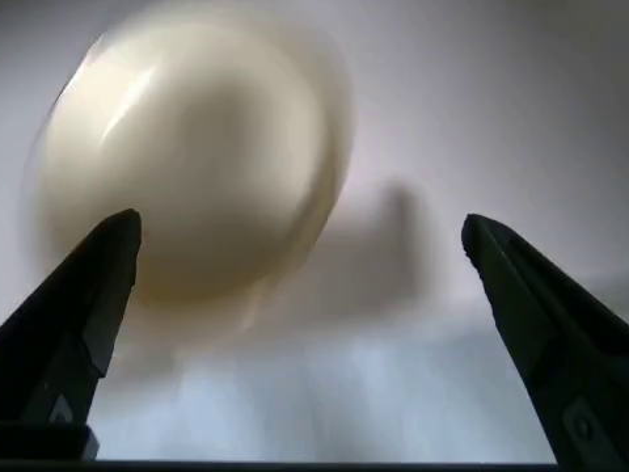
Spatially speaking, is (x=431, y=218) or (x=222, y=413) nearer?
(x=431, y=218)

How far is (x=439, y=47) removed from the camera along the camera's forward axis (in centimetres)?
20.3

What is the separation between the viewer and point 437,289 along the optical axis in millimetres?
177

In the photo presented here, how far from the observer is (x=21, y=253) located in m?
0.211

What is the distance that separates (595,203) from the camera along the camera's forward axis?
175 millimetres

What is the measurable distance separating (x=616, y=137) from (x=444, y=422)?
0.453 m

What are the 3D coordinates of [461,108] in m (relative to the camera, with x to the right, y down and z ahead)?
(0.064, -0.056, 0.194)

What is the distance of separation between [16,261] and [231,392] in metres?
0.441

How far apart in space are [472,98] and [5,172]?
249 mm

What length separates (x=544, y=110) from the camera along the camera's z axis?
0.615 ft

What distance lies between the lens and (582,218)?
0.175m

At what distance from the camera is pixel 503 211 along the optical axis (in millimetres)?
180

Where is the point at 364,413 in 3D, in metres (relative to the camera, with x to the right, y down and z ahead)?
(0.063, 0.229, 0.562)

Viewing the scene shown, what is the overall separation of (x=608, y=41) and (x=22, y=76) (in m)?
0.308

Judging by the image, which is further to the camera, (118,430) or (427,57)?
(118,430)

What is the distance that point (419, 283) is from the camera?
179 mm
